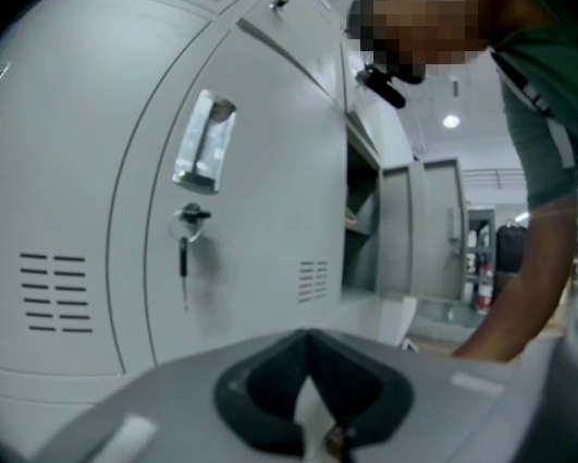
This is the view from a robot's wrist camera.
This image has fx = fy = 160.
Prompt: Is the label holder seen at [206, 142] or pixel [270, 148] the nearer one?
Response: The label holder seen at [206, 142]

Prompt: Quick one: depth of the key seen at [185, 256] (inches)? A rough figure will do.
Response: Roughly 4 in

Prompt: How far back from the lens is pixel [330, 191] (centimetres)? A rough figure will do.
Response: Roughly 27 cm

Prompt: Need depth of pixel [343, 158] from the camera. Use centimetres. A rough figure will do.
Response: Roughly 31 cm

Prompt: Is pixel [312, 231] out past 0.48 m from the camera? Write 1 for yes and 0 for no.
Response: 0

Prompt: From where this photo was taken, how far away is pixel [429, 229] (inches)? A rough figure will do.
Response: Roughly 14 in

